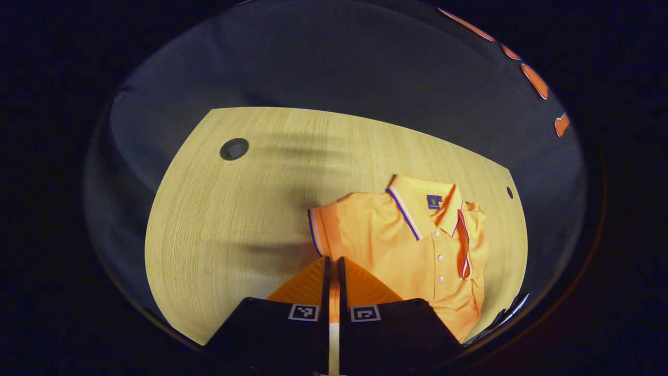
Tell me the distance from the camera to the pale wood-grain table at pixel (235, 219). 20.8cm
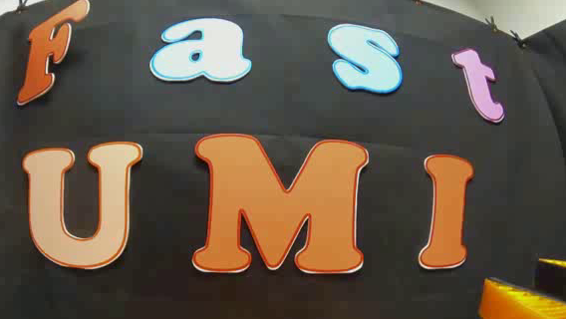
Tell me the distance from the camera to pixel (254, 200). 65.8cm
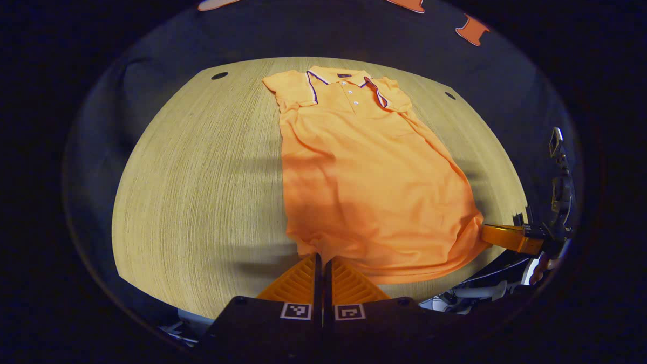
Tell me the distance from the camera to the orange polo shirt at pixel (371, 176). 22.9cm
